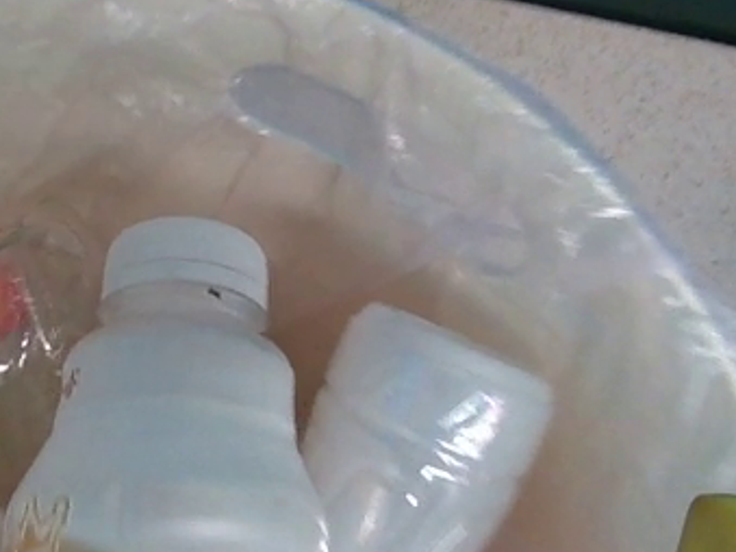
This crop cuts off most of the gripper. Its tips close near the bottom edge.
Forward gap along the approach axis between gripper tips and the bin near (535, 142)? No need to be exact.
11 centimeters
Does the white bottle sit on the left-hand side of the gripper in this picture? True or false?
true
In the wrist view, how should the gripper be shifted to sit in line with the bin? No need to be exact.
right 5 centimeters and up 0 centimeters
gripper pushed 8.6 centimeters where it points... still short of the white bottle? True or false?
false
